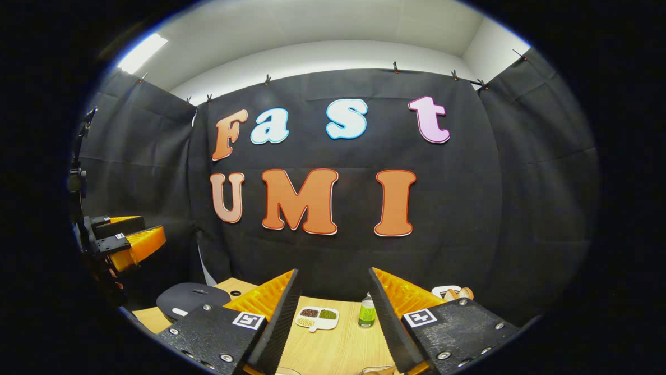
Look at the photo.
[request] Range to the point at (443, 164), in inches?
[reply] 26.5
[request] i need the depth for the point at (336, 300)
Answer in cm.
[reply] 70.2
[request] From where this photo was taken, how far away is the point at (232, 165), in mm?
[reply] 835
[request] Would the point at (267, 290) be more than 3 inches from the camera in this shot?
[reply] yes
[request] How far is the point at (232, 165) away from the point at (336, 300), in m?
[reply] 0.922
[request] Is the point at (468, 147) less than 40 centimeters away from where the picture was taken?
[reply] no
